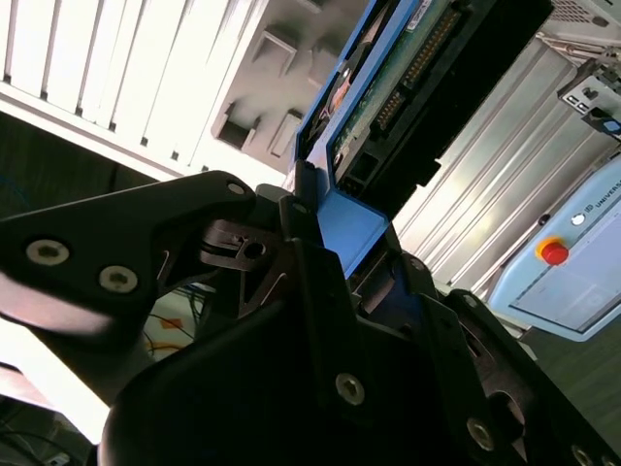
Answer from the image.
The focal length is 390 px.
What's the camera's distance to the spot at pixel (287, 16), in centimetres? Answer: I'd estimate 39.4 centimetres.
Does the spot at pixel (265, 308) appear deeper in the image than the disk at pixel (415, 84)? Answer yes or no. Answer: No
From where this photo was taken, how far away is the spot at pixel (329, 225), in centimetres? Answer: Its depth is about 13.5 centimetres.
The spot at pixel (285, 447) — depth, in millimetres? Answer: About 61 millimetres from the camera.
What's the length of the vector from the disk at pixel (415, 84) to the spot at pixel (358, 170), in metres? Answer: Around 0.033 metres, point to point.
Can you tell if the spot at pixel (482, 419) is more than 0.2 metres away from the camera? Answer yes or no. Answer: No
